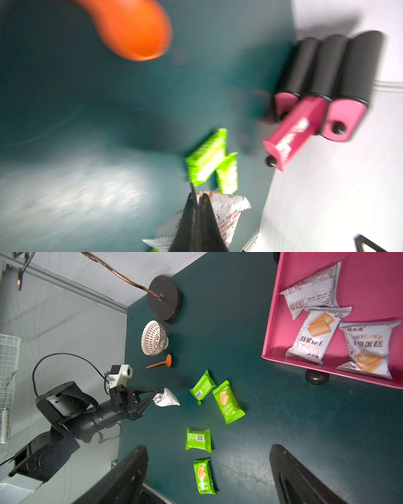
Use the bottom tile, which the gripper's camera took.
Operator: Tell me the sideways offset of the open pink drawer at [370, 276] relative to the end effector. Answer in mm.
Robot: 217 to the right
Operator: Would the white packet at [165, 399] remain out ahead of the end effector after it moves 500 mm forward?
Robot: Nope.
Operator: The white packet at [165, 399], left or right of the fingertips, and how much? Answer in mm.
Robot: 107 to the left
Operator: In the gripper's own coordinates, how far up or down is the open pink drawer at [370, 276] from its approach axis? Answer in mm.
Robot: 114 up
